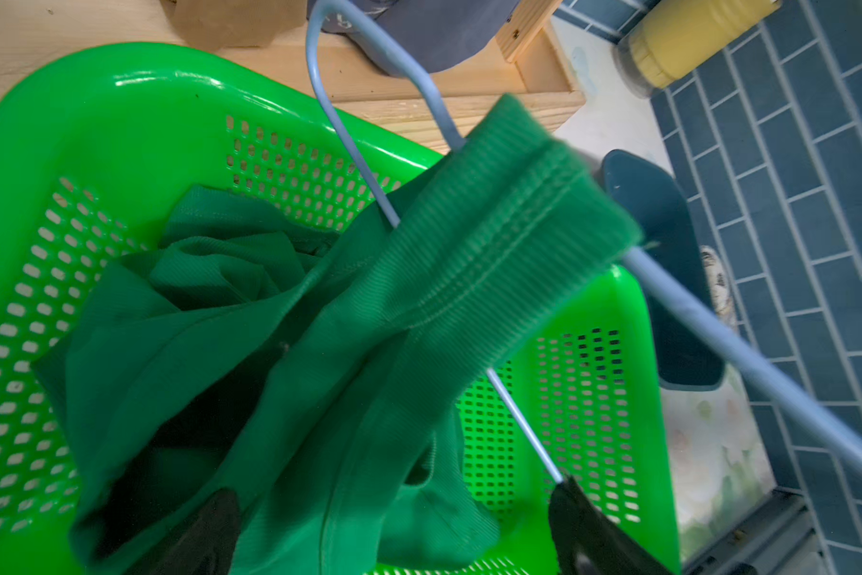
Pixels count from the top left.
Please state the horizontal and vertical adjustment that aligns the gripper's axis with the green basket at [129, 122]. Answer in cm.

Left: 11.8 cm; up: 9.2 cm.

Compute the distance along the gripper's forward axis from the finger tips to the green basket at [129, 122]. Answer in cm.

10.3 cm.

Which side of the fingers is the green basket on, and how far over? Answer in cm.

Left: 11.8 cm.

